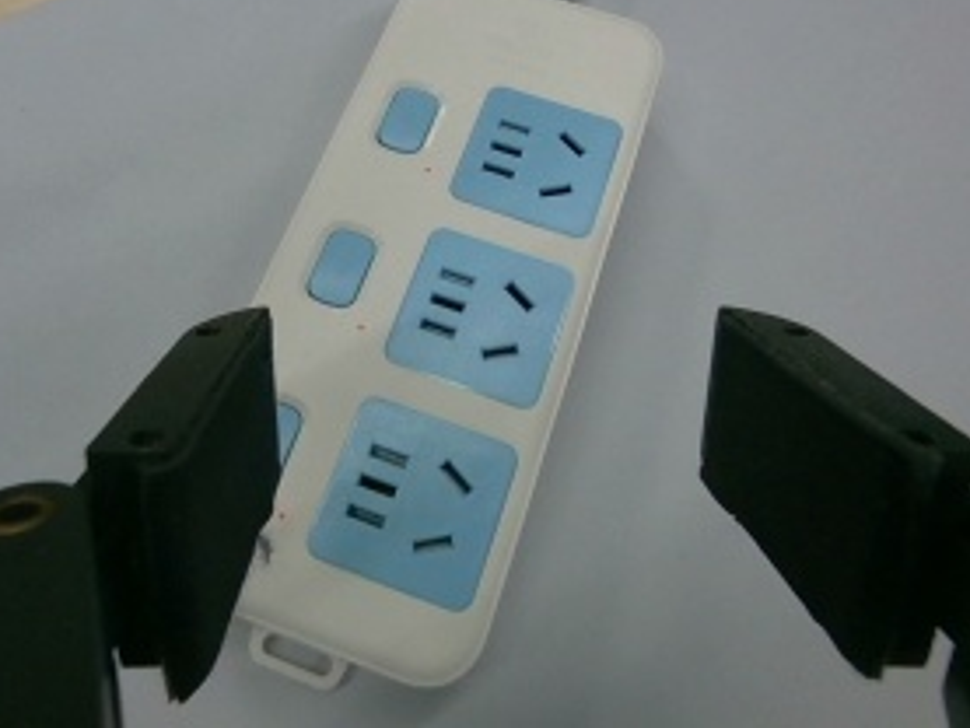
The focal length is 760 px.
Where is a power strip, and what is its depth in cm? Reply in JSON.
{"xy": [428, 285], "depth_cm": 17.0}
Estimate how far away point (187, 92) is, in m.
0.23
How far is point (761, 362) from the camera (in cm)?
9.1
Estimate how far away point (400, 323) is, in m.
0.17
